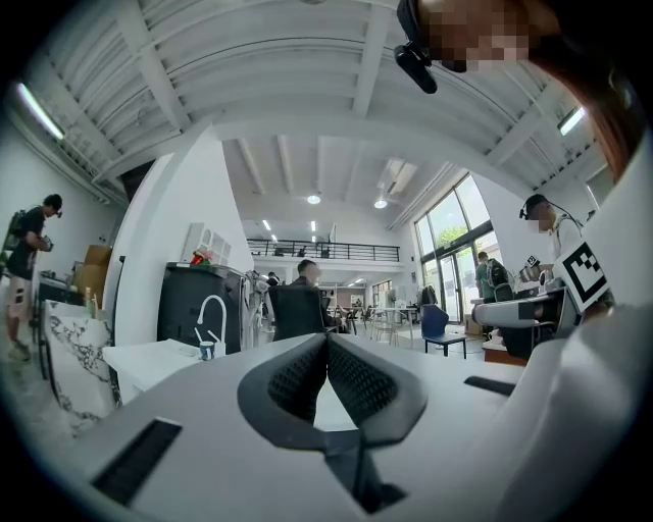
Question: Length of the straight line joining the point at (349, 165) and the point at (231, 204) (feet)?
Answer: Approximately 15.5 ft.

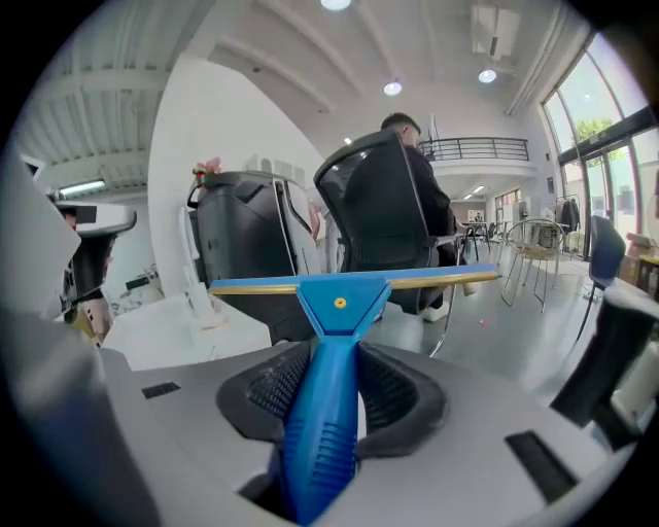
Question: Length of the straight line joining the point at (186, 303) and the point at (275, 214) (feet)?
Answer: Approximately 2.0 ft.

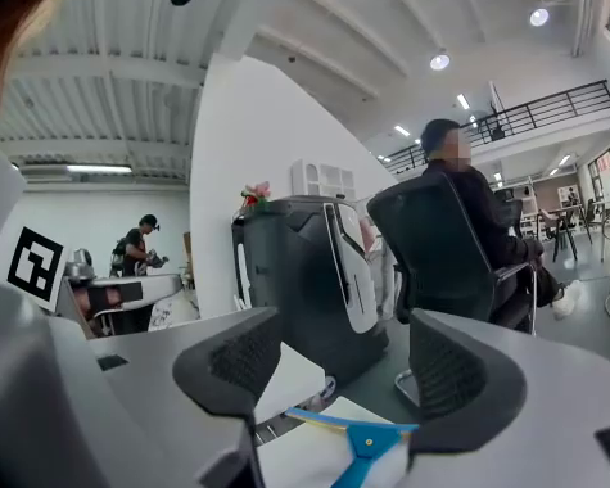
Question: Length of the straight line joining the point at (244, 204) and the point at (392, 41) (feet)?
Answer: Approximately 21.4 ft.

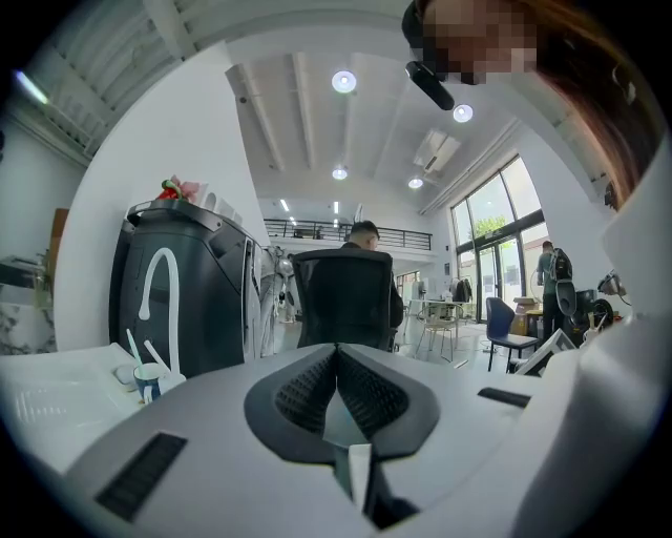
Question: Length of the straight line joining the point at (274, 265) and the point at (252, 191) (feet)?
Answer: Approximately 8.1 ft.

